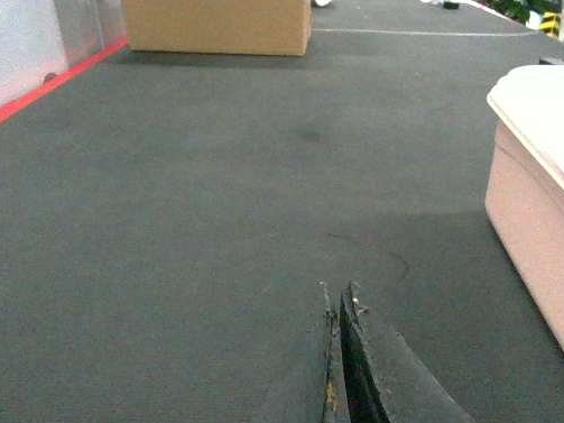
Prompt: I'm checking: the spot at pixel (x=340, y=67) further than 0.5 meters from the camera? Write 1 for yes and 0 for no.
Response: 1

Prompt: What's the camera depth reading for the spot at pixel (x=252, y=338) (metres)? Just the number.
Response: 0.370

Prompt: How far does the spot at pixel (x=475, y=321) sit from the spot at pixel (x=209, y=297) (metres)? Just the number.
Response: 0.233

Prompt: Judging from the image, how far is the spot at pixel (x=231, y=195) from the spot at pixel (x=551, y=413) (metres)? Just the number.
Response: 0.387

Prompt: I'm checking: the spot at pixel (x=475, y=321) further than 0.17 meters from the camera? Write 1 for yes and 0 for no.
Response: 1

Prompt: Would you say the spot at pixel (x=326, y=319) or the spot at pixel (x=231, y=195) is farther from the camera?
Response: spot at pixel (x=231, y=195)

